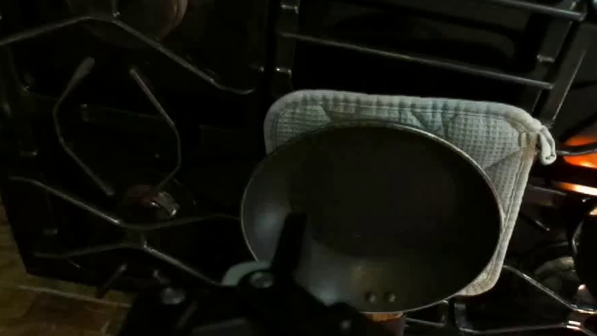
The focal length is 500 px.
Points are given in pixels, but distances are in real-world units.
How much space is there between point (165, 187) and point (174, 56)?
0.141 metres

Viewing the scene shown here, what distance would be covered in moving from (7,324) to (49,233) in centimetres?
17.7

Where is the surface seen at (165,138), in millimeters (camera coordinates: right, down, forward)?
(-115, -25, 451)

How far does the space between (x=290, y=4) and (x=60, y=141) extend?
0.788ft

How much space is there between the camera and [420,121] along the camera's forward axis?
0.353 meters

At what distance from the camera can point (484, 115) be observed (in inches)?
13.41

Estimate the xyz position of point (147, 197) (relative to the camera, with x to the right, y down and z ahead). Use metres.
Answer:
(-0.139, 0.027, 0.479)

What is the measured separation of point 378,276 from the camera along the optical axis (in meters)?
0.409

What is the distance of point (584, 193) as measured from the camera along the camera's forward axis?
39.4 cm

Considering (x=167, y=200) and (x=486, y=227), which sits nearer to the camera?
(x=486, y=227)

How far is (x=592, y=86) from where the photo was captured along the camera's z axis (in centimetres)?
37.3

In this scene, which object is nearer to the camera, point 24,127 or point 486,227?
point 486,227

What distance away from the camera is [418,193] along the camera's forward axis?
374mm

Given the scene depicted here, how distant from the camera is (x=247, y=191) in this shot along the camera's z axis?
0.368 m

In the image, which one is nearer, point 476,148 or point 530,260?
point 476,148

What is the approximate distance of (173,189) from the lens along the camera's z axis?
0.473 meters

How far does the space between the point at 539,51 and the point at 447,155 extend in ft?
0.331

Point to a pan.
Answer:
(446, 239)
